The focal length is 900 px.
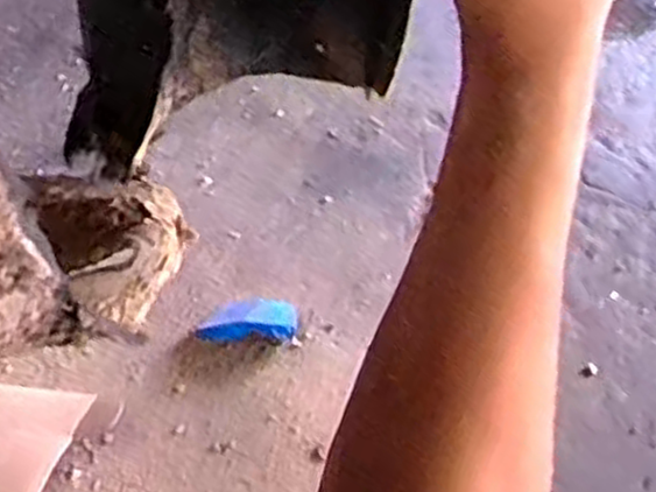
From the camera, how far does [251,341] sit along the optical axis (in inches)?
37.37

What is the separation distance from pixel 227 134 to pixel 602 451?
0.605 meters

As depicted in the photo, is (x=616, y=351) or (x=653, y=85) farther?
(x=653, y=85)

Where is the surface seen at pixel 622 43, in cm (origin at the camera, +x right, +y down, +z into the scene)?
(39.7, -27.2, 121.3)

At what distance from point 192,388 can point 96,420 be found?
0.330 feet

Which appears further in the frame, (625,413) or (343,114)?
(343,114)

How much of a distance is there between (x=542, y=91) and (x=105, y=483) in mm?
725

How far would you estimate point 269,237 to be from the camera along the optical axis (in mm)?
1067

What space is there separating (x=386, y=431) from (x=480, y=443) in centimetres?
3.3

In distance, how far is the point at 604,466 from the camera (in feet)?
2.888

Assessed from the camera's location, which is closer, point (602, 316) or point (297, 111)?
point (602, 316)

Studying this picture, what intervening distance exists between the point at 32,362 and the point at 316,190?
380mm

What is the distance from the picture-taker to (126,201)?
0.602 meters

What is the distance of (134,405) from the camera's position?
36.18 inches

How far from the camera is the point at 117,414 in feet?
2.962

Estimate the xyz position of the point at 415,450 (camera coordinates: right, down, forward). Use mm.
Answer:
(28, 65, 286)

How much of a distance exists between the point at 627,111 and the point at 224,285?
0.551 m

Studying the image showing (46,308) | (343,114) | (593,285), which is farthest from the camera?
(343,114)

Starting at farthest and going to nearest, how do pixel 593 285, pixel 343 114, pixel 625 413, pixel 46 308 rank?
pixel 343 114, pixel 593 285, pixel 625 413, pixel 46 308

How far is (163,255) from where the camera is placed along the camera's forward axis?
576mm

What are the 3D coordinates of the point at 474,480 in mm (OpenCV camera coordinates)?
(45, 72, 275)

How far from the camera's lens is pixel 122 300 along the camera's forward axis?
0.586 meters

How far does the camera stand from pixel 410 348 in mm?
295
